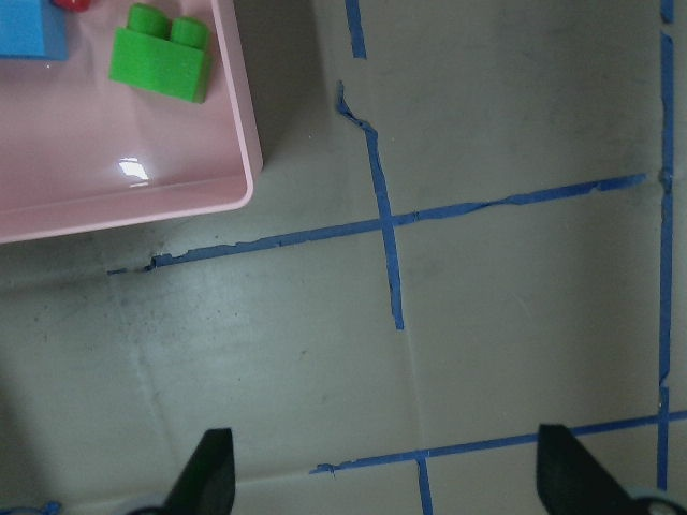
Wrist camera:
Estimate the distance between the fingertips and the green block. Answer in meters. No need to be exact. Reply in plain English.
About 0.31 meters straight-line.

